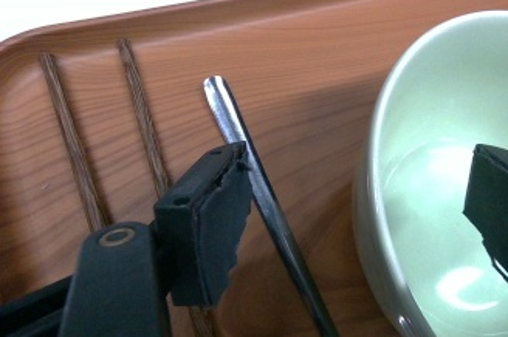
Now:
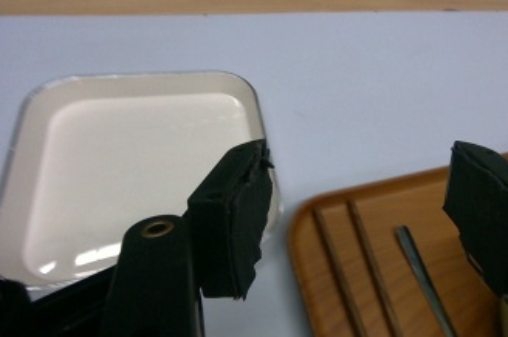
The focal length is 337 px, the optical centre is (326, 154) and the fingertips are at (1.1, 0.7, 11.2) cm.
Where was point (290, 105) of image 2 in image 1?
out of view
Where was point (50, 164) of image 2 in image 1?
out of view
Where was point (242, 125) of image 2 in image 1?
out of view
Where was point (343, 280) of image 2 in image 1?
[88, 173]
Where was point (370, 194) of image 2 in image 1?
[158, 30]
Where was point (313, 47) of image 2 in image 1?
out of view
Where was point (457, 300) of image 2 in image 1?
[301, 186]
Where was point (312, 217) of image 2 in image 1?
[41, 72]
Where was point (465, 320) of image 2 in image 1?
[308, 215]
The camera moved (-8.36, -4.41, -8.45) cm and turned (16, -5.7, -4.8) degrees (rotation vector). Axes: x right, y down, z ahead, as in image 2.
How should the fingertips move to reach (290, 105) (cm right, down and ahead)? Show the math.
In image 1: out of view, so can't triangulate
Depth by eye ≈ 28.5 cm
Right of the camera = (x - centre x) × depth / focal length = (290 - 326) × 28.5 / 337 = -3.0 cm
Down from the camera = (y - centre y) × depth / focal length = (105 - 154) × 28.5 / 337 = -4.1 cm
From the fingertips = (right, down, depth) - fingertips = (-3.0, -4.1, 28.5) - (1.1, 0.7, 11.2) = (-4.1, -4.8, 17.3) cm
Between the fingers? no
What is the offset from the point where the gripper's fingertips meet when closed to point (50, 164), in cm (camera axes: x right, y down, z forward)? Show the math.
In image 1: out of view, so can't triangulate
Depth by eye ≈ 21.4 cm
Right of the camera ≈ -17.8 cm
Down from the camera ≈ 0.7 cm
From the fingertips = (right, down, depth) - fingertips = (-17.8, 0.7, 21.4) - (1.1, 0.7, 11.2) = (-18.9, 0.0, 10.2) cm
Between the fingers? no
